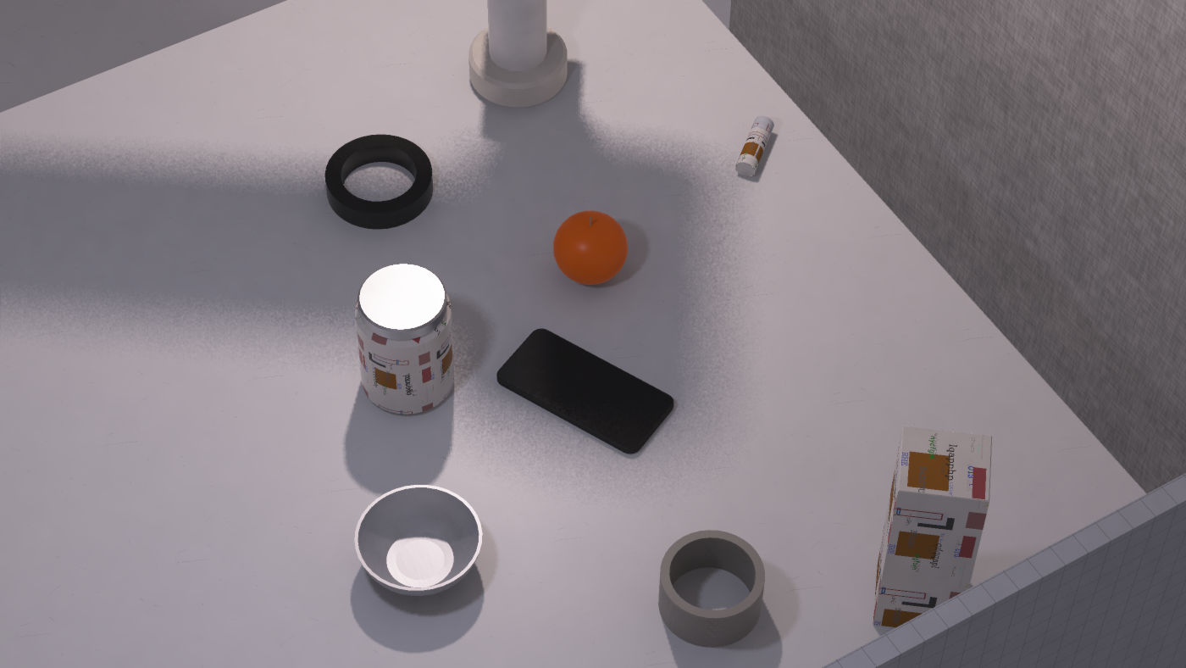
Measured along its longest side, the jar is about 0.14 m.
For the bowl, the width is 0.11 m.
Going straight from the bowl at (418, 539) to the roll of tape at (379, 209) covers 0.39 m.
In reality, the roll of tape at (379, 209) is 0.11 m wide.
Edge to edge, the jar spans 0.09 m.
